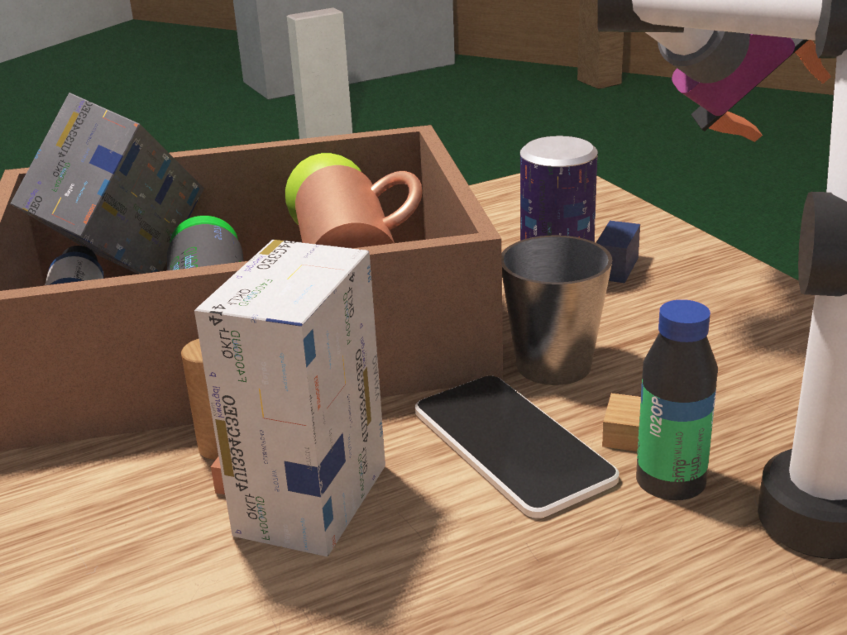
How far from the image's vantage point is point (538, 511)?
0.681m

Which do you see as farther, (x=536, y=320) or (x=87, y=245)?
(x=87, y=245)

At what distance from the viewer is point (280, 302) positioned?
1.989 ft

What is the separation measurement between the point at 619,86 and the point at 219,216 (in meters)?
2.719

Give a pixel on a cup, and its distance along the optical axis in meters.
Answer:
(555,308), 0.779 meters

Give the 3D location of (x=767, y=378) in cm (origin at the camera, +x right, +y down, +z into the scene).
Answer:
(26.0, 4.6, 81.7)

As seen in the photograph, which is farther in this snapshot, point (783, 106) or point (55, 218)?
point (783, 106)

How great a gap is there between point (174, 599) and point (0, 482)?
7.43 inches

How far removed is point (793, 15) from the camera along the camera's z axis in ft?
1.988

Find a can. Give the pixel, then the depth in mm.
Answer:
[558,188], 908 mm

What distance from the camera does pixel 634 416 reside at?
74.3cm

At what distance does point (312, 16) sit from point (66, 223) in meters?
2.308

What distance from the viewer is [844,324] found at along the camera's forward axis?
0.581m

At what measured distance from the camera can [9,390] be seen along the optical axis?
756 millimetres

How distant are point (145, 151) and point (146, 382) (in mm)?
181

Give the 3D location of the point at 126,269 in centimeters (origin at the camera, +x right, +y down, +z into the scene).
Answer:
(-27.3, -4.4, 99.3)

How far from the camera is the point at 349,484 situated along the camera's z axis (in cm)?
68.0

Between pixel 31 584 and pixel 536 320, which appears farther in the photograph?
pixel 536 320

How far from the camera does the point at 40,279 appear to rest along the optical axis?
968 mm
